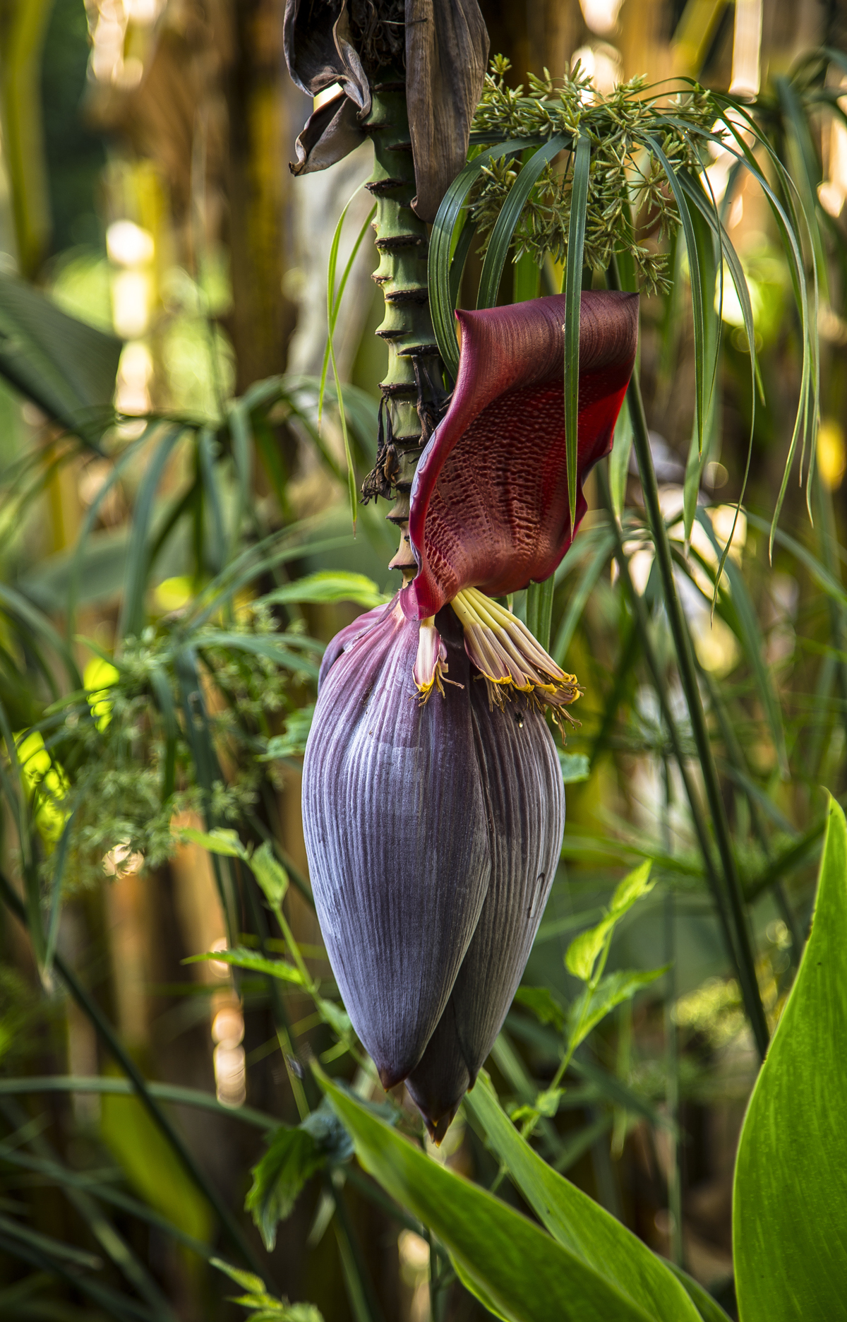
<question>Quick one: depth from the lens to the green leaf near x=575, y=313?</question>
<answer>525 millimeters</answer>
